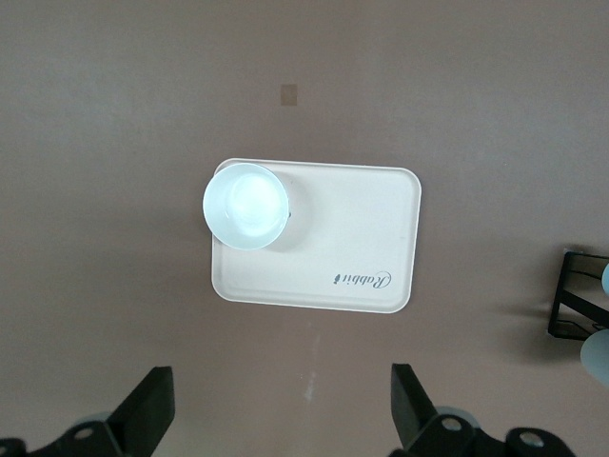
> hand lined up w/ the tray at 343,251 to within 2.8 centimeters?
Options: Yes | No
No
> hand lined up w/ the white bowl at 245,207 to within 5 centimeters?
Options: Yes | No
No
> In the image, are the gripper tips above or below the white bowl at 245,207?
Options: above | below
below
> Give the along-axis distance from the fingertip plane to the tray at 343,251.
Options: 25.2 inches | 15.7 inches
15.7 inches
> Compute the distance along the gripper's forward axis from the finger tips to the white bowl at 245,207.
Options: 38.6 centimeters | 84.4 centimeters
38.6 centimeters
